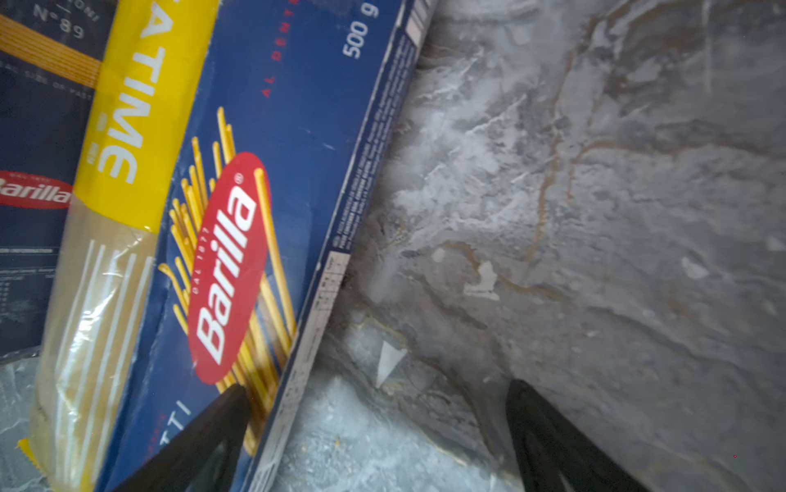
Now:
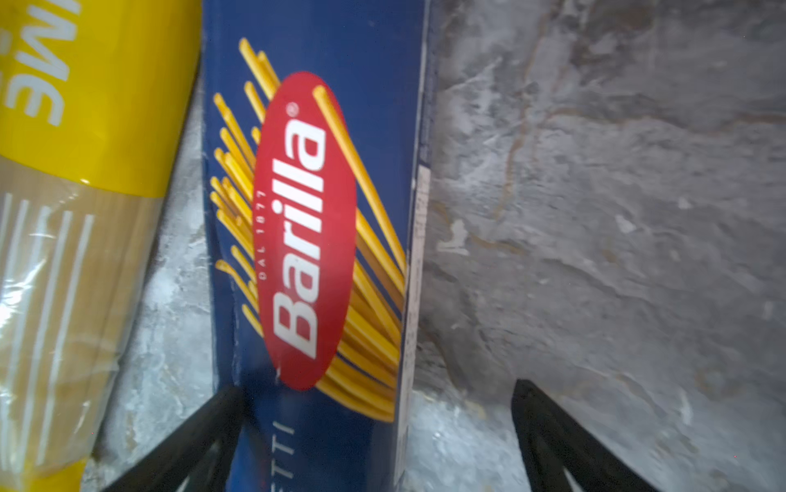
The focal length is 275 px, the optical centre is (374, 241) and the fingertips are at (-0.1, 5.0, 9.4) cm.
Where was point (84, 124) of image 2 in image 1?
[151, 181]
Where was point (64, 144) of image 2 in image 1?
[135, 199]
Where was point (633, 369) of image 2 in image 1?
[727, 455]
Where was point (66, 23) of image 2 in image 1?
[144, 104]
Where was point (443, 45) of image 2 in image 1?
[464, 89]
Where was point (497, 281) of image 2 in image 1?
[534, 330]
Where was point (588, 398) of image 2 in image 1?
[664, 486]
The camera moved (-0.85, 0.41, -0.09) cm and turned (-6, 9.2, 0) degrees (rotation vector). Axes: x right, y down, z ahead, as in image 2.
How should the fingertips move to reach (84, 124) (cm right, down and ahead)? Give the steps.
Same point in image 1: (151, 181)
Lens distortion: small
With the camera's turn undone = (151, 181) rotated by (6, -9.2, 0) degrees = (56, 137)
Disparity in x = 56 - 84 = -28 px
Pixels from centre = 56 - 374 = -318 px
Depth = (focal length * move right - pixels from centre * move ahead) / disparity = (275 * (-0.85) - (-318) * (-0.09)) / (-28) = (-233.75 - 28.62) / (-28) = -262.37 / (-28) = 9.4 cm
Right of the camera: about -9.9 cm
Down from the camera: about -3.8 cm
Offset = (right, down, depth) - fingertips = (-9.9, -3.8, 9.4) - (-0.1, 5.0, 9.4) = (-9.8, -8.8, 0.0) cm
Between the fingers? no
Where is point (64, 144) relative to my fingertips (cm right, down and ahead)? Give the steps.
Same point in image 1: (135, 199)
Lens distortion: small
With the camera's turn undone = (135, 199) rotated by (6, -9.2, 0) degrees = (36, 158)
Disparity in x = 36 - 64 = -28 px
Pixels from centre = 36 - 374 = -338 px
Depth = (focal length * move right - pixels from centre * move ahead) / disparity = (275 * (-0.85) - (-338) * (-0.09)) / (-28) = (-233.75 - 30.42) / (-28) = -264.17 / (-28) = 9.4 cm
Right of the camera: about -10.6 cm
Down from the camera: about -3.1 cm
Offset = (right, down, depth) - fingertips = (-10.6, -3.1, 9.4) - (-0.1, 5.0, 9.4) = (-10.5, -8.1, 0.0) cm
Between the fingers? no
